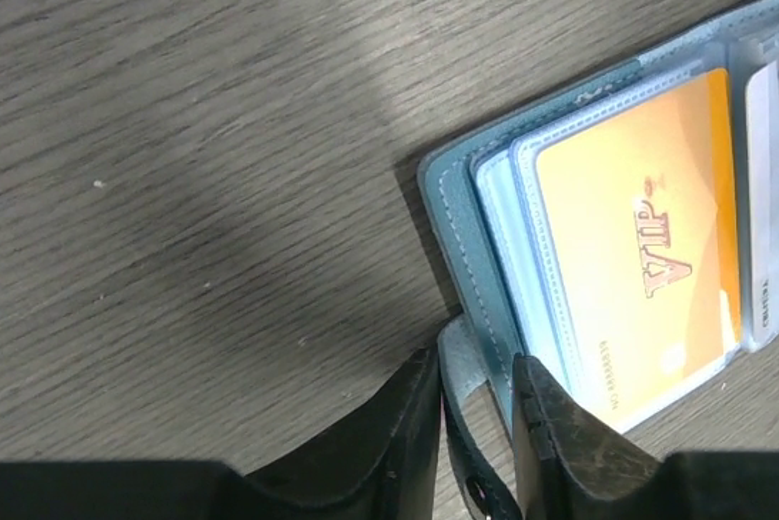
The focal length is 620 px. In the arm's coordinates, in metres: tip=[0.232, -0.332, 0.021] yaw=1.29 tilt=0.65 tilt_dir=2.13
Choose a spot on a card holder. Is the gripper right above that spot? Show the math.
Card holder: at (511, 260)
Going straight down, the gripper lands at: (466, 359)
Offset right in the image ≈ 0.007 m
Offset up in the image ≈ 0.027 m
Image right, in the arm's axes = (cos(yaw), sin(yaw)) = (cos(1.29), sin(1.29)) = (0.277, 0.961)
Image up, in the arm's axes = (-sin(yaw), cos(yaw)) = (-0.961, 0.277)
Move = offset right × image right + offset up × image up = 0.007 × (0.277, 0.961) + 0.027 × (-0.961, 0.277) = (-0.024, 0.014) m
Target = tip + move = (0.232, -0.332) + (-0.024, 0.014) = (0.208, -0.318) m
Length of the move = √((-0.024)² + 0.014²) = 0.028 m
Lined up (within 0.02 m)? 0.028 ≥ 0.02, so no
